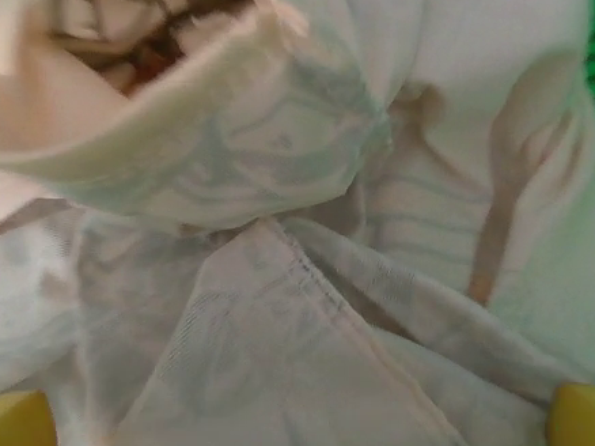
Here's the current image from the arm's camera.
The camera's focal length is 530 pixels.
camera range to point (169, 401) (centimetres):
10
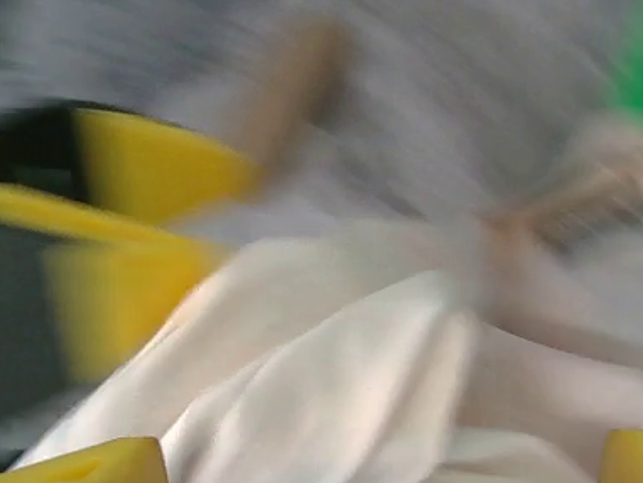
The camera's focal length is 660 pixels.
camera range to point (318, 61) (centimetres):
51
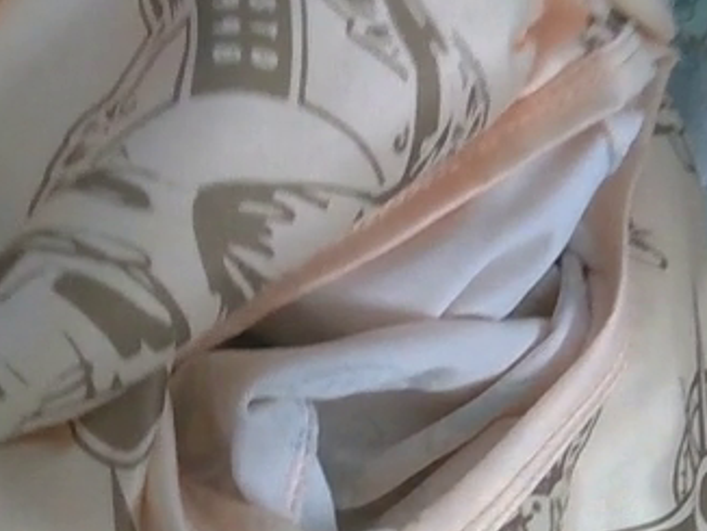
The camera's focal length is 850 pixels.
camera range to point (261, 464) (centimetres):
14
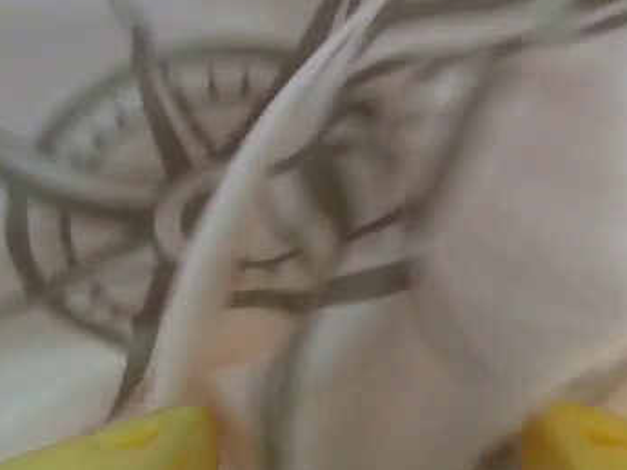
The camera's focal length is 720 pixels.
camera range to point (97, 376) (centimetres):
16
